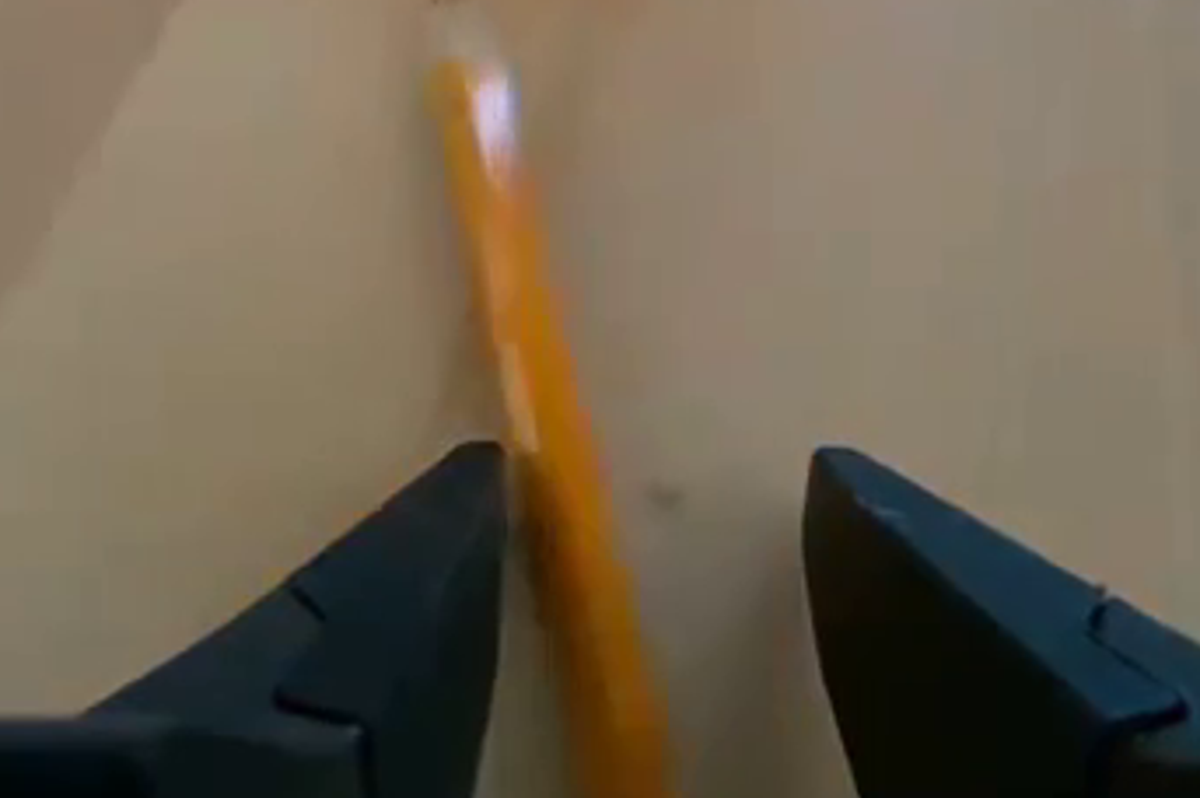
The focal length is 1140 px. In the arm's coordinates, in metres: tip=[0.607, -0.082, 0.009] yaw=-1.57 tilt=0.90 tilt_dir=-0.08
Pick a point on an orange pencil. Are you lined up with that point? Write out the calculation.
Orange pencil: at (533, 372)
Going straight down, the gripper lands at: (664, 510)
Offset right in the picture: about -0.013 m
Offset up in the picture: about 0.012 m
Picture right, in the arm's axes = (cos(yaw), sin(yaw)) = (cos(-1.57), sin(-1.57)) = (0.001, -1.000)
Picture up, in the arm's axes = (-sin(yaw), cos(yaw)) = (1.000, 0.001)
Move = offset right * picture right + offset up * picture up = -0.013 * (0.001, -1.000) + 0.012 * (1.000, 0.001) = (0.012, 0.013) m
Goal = tip + move = (0.607, -0.082) + (0.012, 0.013) = (0.619, -0.069) m
Length of the move = sqrt(0.012^2 + 0.013^2) = 0.018 m
Lined up (within 0.02 m)? 0.018 < 0.02, so yes
